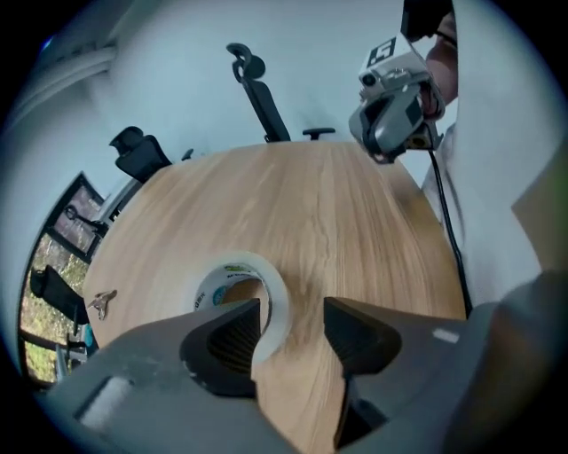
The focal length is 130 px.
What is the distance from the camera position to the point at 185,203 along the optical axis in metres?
0.27

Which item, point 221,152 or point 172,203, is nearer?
point 172,203

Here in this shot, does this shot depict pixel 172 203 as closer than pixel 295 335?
No

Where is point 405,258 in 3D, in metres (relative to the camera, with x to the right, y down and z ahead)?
(0.151, 0.037, 0.139)

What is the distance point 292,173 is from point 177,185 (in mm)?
363

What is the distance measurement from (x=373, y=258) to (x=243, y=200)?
8.93 inches

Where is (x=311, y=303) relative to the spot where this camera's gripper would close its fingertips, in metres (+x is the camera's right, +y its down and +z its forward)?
(0.017, 0.022, 0.017)

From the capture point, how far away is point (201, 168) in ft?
1.28

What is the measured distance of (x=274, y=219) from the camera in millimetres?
202

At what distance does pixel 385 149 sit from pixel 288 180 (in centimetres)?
18.4

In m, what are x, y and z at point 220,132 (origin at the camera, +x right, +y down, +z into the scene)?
(-0.652, -0.949, 1.054)

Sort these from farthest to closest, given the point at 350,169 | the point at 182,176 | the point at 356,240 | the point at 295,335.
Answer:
the point at 182,176 → the point at 350,169 → the point at 356,240 → the point at 295,335

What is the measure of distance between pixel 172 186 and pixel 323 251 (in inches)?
19.38

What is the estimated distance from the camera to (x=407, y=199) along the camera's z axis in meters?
0.20

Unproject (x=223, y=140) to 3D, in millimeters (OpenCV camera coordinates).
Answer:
(-646, -899, 1122)

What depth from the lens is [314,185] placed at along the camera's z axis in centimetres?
24.3

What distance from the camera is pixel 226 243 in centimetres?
18.6

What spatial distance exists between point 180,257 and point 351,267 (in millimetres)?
247

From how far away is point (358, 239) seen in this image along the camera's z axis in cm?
16.6

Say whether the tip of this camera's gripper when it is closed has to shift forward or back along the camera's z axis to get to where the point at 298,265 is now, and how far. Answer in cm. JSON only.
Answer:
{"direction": "forward", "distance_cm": 4.5}

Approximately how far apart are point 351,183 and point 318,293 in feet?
0.69

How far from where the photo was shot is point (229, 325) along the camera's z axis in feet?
0.18

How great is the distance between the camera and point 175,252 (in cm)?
18.7

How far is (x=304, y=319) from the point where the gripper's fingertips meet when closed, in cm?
3.7

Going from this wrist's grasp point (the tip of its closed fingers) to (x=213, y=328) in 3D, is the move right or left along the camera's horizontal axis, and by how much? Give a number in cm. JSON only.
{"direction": "left", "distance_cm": 4.0}

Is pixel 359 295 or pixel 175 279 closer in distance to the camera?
pixel 359 295

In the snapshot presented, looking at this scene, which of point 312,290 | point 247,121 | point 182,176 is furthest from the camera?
point 247,121
